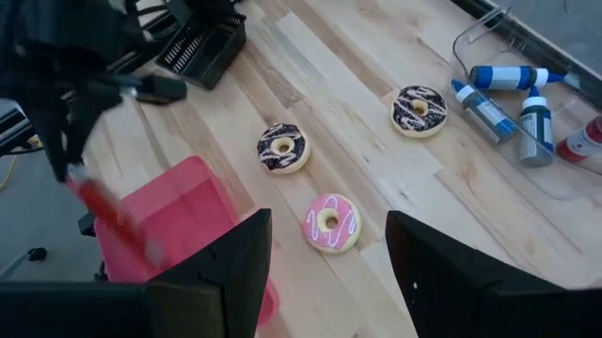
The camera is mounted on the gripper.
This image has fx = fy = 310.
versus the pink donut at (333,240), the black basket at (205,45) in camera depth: farther
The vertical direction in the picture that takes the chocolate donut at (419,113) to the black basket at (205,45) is up.
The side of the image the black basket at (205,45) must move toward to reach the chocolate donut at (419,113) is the right.
